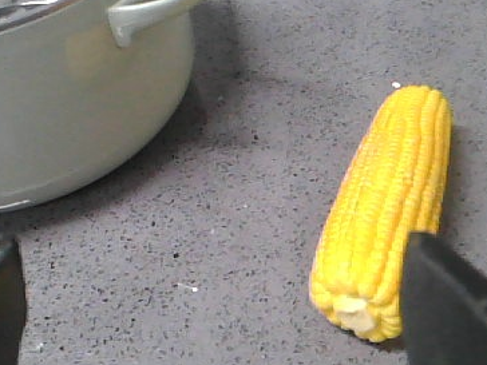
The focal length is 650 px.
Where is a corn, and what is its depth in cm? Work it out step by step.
Location: (390, 193)
Edge pixels: (339, 192), (437, 227)
Apparent size = sqrt((437 - 339)**2 + (227 - 192)**2) = 104 px
Actual size ~ 4.8 cm
Depth = focal length * actual size / apparent size = 650 * 4.8 / 104 = 30.0 cm
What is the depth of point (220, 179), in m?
0.397
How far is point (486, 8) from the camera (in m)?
0.500
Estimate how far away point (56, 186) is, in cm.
37.0
